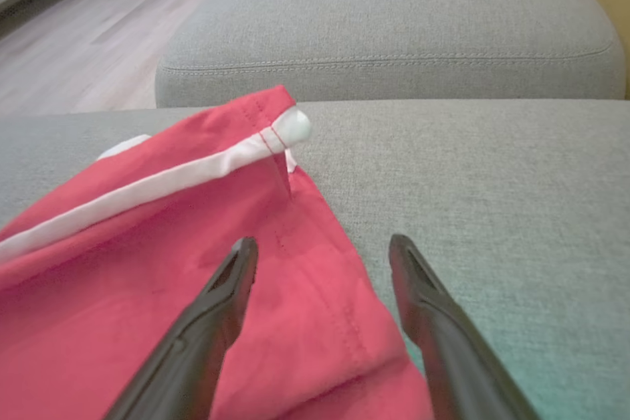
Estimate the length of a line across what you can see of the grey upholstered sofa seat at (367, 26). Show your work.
Actual span ~ 50.6 cm
Edge pixels: (177, 30), (609, 22)
Span in the image = sqrt((609 - 177)**2 + (30 - 22)**2) = 432 px
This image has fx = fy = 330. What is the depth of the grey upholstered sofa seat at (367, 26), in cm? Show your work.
Depth = focal length * actual span / span in the image = 330 * 50.6 / 432 = 38.7 cm
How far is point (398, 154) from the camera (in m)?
0.183
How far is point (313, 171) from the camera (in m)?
0.177
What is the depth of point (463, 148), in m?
0.180
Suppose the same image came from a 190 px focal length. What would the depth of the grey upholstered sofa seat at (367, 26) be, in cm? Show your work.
Depth = focal length * actual span / span in the image = 190 * 50.6 / 432 = 22.3 cm
